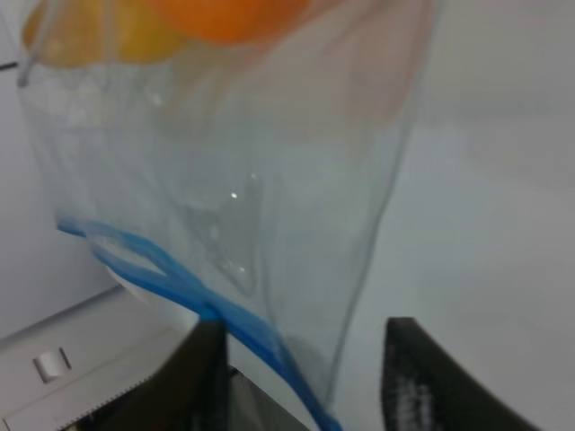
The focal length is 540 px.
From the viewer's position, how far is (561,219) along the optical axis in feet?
0.469

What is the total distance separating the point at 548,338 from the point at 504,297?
17 mm

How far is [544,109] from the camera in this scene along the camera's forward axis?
134 millimetres

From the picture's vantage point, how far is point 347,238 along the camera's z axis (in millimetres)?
226

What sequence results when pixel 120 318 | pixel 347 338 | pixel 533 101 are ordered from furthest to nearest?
pixel 120 318
pixel 347 338
pixel 533 101

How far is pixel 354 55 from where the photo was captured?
182 millimetres

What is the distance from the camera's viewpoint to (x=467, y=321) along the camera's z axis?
187mm

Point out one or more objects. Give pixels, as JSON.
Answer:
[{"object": "strip", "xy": [171, 278]}]

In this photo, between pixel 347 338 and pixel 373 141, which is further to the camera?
pixel 347 338

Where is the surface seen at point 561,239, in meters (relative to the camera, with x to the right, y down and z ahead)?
(0.073, 0.005, 0.145)

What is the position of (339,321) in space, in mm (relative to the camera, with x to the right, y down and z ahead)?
(26, 49, 258)

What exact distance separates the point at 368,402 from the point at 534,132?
0.554 ft

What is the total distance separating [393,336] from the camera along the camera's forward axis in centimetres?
10.7

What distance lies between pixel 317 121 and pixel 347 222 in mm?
43

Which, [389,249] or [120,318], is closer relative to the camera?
[389,249]

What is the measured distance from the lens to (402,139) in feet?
0.577

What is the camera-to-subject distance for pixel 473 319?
0.605ft
